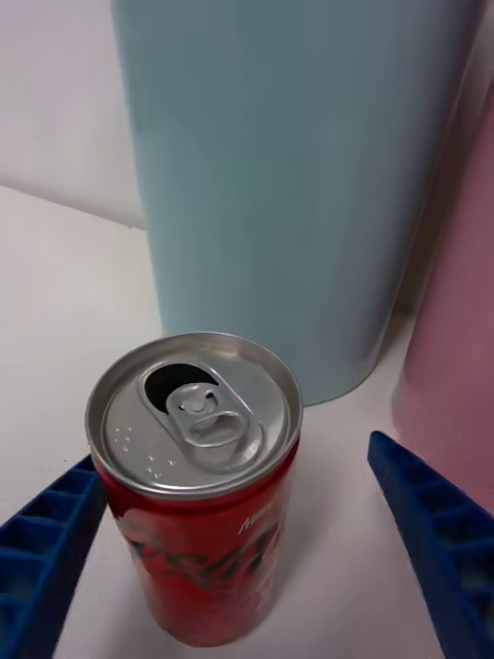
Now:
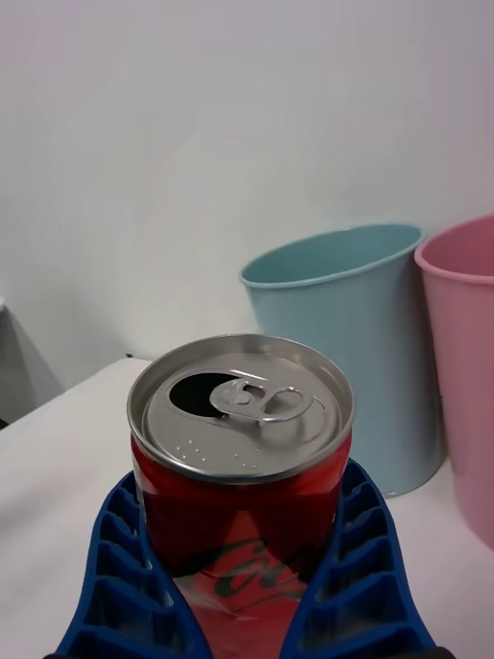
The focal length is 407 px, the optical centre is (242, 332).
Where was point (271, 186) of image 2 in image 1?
out of view
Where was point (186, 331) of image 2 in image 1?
[22, 127]
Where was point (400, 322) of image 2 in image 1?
[438, 51]
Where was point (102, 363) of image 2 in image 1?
out of view
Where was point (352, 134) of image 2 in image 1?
out of view
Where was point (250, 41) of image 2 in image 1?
out of view
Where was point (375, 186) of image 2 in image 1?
out of view
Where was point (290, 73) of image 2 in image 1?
out of view
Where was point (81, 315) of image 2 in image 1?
out of view
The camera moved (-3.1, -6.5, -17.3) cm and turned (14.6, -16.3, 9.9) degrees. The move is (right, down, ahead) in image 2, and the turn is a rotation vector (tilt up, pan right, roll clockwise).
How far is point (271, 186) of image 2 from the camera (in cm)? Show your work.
Match in image 1: out of view, so can't triangulate
Estimated depth: about 45.7 cm
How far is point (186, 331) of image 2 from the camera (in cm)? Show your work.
Match in image 1: (22, 127)
Lens distortion: small
Corrected for the turn = (22, 127) rotated by (-14.6, 16.3, -9.9) degrees = (147, 282)
Parallax in y = 282 - 331 = -49 px
Pixels from centre = 282 - 332 = -50 px
Depth = (focal length * move down - pixels from centre * move ahead) / parallax = (407 * (-6.5) - (-50) * (-17.3)) / (-49) = (-2645.5 - 865) / (-49) = -3510.5 / (-49) = 71.6 cm
